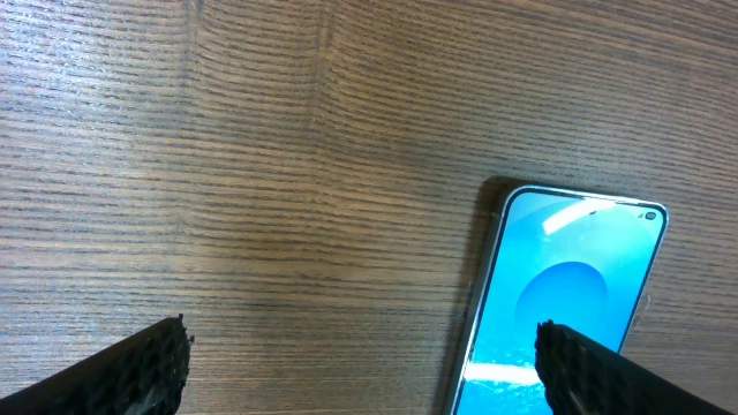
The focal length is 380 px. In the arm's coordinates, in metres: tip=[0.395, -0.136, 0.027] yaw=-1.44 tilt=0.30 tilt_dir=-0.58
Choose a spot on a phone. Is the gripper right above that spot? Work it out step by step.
Phone: pixel (572, 247)
Where the gripper would land: (346, 279)
Offset right in the image ≈ 0.084 m
Offset up in the image ≈ 0.009 m
Image right, in the arm's axes = (cos(yaw), sin(yaw)) = (cos(-1.44), sin(-1.44)) = (0.130, -0.991)
Image up, in the arm's axes = (-sin(yaw), cos(yaw)) = (0.991, 0.130)
Move = offset right · image right + offset up · image up = 0.084 · (0.130, -0.991) + 0.009 · (0.991, 0.130) = (0.020, -0.082) m
Target = tip + move = (0.395, -0.136) + (0.020, -0.082) = (0.415, -0.218) m
Length of the move = √(0.020² + (-0.082)²) = 0.084 m
Lined up (within 0.02 m)? 0.084 ≥ 0.02, so no
